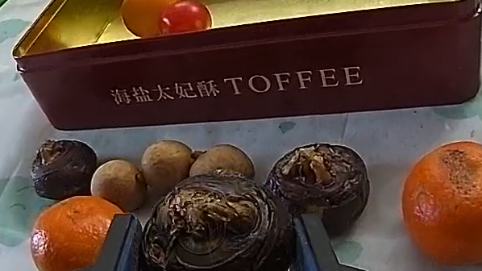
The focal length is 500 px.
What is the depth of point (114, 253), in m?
0.101
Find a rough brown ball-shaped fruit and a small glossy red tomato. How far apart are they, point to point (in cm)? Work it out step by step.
Rough brown ball-shaped fruit: at (218, 239), depth ≈ 10.7 cm
Small glossy red tomato: at (183, 17), depth ≈ 28.3 cm
Offset in the image plane ≈ 8.1 cm
Depth offset = 28.3 - 10.7 = 17.6 cm
Distance = √(offset in the image plane² + depth offset²) = √(8.1² + 17.6²) = 19.4 cm
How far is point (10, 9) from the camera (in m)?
0.459
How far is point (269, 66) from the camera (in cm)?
21.3
